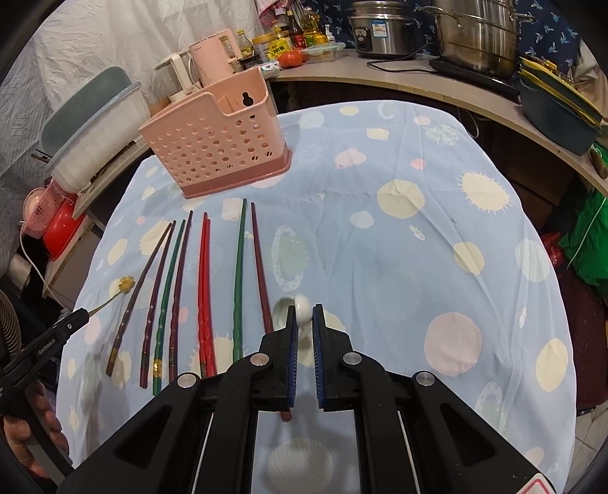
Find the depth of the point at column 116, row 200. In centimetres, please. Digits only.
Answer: 53.4
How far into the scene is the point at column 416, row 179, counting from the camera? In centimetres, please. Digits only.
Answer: 23.6
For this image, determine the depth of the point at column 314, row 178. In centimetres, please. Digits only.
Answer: 27.9
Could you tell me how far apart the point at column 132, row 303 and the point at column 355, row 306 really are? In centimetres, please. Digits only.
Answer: 27.5
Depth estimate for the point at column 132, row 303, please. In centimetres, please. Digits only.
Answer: 24.5
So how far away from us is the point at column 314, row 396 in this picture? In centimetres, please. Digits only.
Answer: 15.0
